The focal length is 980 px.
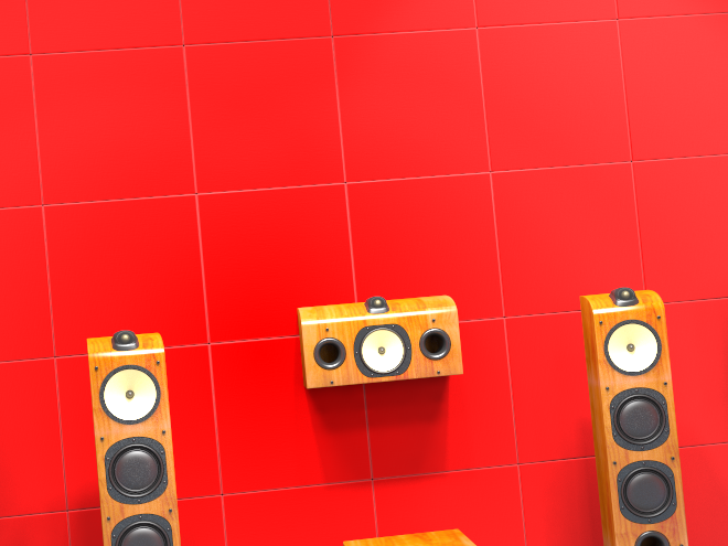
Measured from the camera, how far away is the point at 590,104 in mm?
3420

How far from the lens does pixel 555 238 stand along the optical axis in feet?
11.1

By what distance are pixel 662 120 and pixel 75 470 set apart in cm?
232

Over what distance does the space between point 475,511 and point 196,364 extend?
1056 mm

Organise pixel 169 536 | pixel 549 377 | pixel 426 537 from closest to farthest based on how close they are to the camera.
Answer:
pixel 169 536
pixel 426 537
pixel 549 377

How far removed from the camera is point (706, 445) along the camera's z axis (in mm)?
3370

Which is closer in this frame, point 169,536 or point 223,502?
point 169,536

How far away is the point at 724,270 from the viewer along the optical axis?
342 centimetres

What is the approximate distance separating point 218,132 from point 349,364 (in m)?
0.91

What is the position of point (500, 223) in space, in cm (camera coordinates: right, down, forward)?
(46, -17, 335)

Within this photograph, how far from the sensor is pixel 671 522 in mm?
2782

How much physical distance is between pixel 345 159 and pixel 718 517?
1.77m

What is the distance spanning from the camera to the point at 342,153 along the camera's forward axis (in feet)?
10.9

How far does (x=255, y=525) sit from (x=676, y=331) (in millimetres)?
1583

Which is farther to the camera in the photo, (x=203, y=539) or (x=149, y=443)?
(x=203, y=539)

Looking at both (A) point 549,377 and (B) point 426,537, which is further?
(A) point 549,377

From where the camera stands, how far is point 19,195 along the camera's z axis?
3.20 meters

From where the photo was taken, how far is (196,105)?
10.8 ft

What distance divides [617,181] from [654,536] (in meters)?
1.24

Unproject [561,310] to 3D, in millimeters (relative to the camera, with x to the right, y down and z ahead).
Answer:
(677, 129, 3352)

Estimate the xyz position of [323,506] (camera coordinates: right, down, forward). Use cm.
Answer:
(-13, 78, 322)

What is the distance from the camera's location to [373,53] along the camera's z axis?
3.36m

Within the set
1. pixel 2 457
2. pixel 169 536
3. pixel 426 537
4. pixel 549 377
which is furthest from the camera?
pixel 549 377
